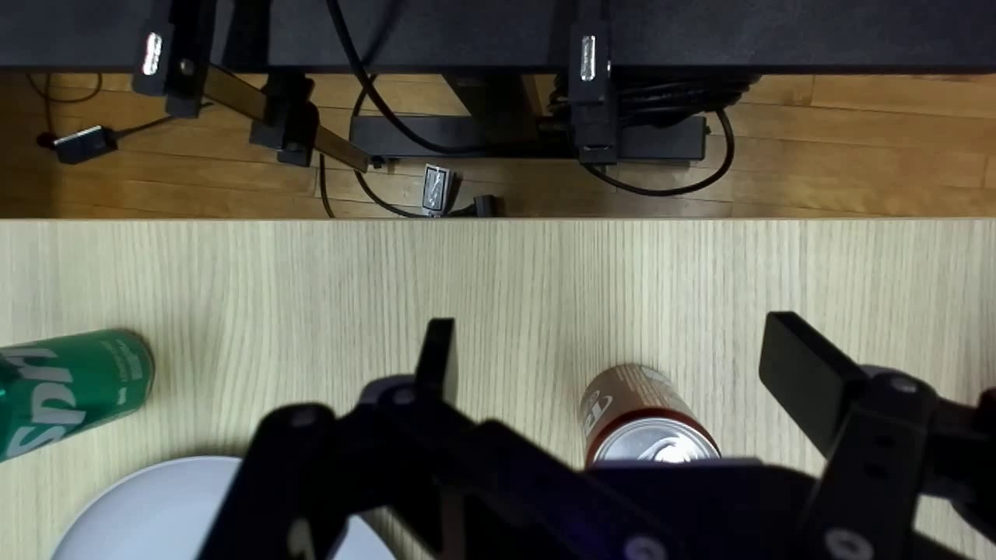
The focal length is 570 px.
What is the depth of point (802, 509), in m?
0.08
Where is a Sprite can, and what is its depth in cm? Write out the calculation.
Pixel: (74, 378)
Edge pixels: (62, 337), (80, 431)
Size in pixels = √((80 - 62)² + (431 - 337)²) = 96 px
Physical size ≈ 5.3 cm
Depth = focal length · physical size / size in pixels = 570 · 5.3 / 96 = 31.5 cm
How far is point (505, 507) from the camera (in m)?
0.08
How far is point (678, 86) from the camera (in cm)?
35.6
